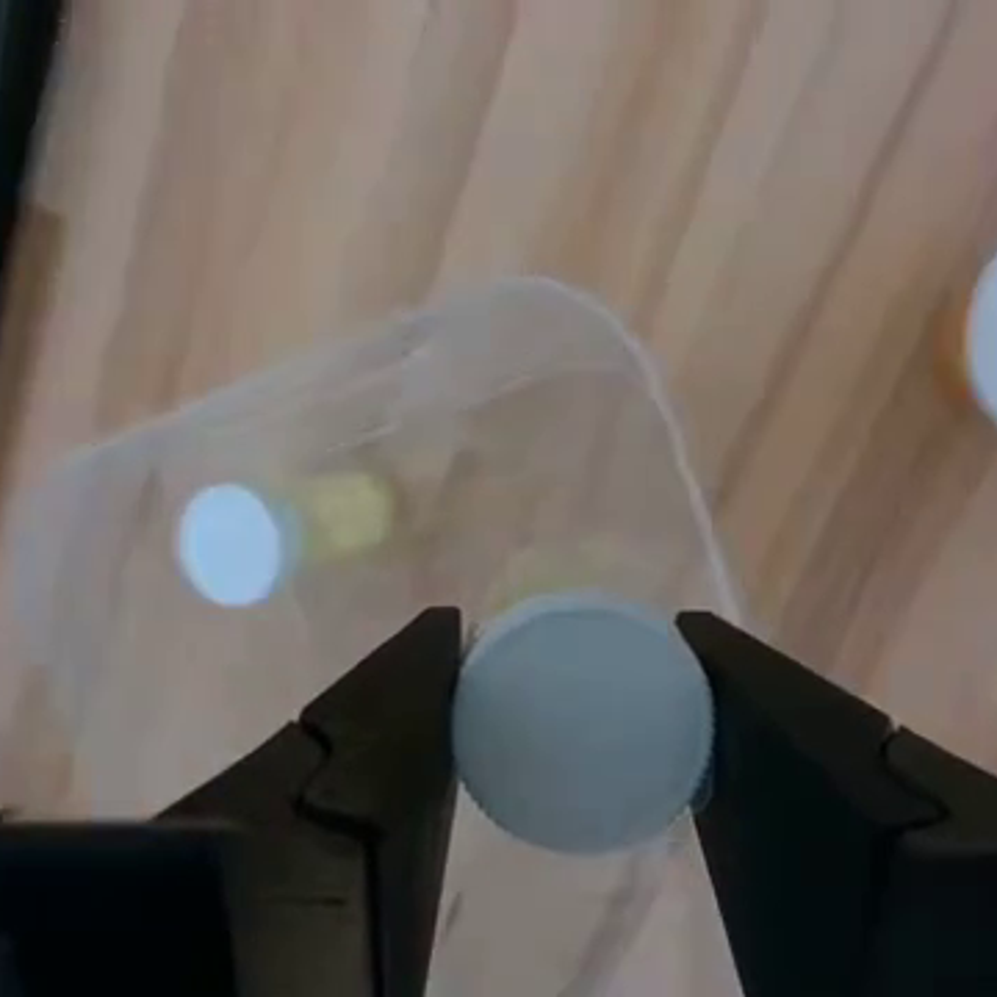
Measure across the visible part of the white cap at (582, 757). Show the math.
Actual size ≈ 2.7 cm
Edges: (582, 594), (582, 854)
Size in pixels = 854 - 594 = 260 px
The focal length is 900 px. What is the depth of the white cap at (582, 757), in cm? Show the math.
Distance = focal length × actual size / size in pixels = 900 × 2.7 / 260 = 9.3 cm
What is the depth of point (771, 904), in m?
0.076
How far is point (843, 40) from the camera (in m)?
0.194
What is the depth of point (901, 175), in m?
0.195
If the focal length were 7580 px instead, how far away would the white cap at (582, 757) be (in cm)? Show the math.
Distance = focal length × actual size / size in pixels = 7580 × 2.7 / 260 = 78.7 cm
